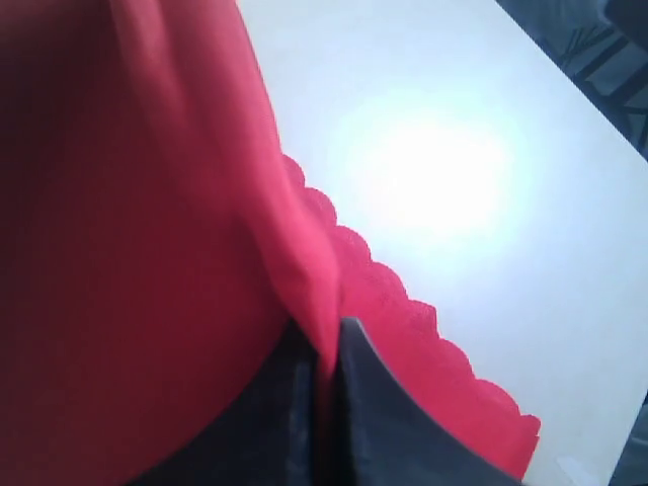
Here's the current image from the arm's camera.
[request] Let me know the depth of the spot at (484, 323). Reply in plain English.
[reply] The spot at (484, 323) sits 387 mm from the camera.
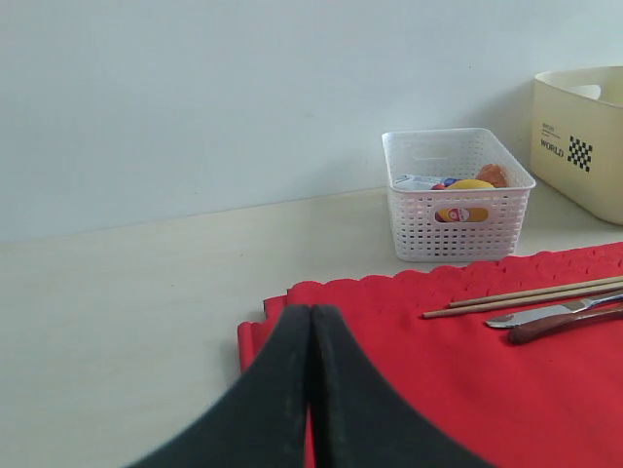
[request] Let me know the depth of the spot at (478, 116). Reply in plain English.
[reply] The spot at (478, 116) sits 729 mm from the camera.
